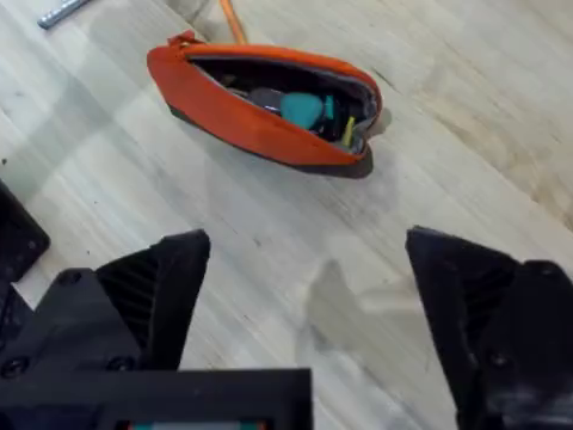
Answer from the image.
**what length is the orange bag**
Roughly 217 millimetres at its longest.

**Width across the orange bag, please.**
Roughly 99 millimetres.

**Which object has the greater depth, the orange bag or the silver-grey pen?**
My answer is the silver-grey pen.

